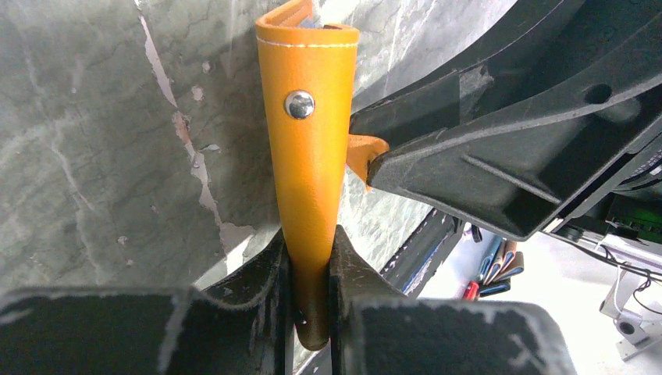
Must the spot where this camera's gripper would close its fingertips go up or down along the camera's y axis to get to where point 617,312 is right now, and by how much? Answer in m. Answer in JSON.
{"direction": "down", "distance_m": 0.247}

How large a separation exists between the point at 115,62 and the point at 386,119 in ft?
0.331

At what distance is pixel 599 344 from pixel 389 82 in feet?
3.059

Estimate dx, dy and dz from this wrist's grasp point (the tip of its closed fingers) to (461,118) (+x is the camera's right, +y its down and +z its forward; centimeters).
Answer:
(6.9, -5.2, 1.1)

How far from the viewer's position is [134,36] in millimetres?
89

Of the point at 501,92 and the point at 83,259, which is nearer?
the point at 83,259

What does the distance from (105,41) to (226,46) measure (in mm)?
36

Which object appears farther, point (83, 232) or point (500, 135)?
point (500, 135)

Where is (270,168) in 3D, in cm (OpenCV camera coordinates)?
(-2.6, -0.9, 14.6)

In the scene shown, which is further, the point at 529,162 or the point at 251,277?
the point at 529,162

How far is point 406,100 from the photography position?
14.5cm

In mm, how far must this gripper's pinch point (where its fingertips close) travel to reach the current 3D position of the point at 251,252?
32

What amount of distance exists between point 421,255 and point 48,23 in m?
0.347

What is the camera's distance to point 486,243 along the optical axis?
0.733 meters

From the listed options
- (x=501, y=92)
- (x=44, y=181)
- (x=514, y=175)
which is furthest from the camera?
(x=501, y=92)

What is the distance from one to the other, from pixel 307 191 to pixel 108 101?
59mm

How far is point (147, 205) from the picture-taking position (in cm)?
10.8

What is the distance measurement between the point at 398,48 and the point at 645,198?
0.565 feet

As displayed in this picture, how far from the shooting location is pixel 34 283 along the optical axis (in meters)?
0.091

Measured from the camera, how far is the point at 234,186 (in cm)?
13.4

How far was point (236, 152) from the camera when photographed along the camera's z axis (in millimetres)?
129

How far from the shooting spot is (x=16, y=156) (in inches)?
3.12

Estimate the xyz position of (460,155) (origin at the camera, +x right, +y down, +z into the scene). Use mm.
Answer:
(49, -13, 125)

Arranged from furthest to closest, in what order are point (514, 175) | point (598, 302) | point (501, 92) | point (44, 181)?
point (598, 302) → point (501, 92) → point (514, 175) → point (44, 181)

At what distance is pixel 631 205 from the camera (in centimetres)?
22.2

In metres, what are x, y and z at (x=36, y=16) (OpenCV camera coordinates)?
(-0.065, -0.038, 0.074)

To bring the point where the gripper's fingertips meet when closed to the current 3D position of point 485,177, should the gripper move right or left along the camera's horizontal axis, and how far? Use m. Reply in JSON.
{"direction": "right", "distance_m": 0.070}
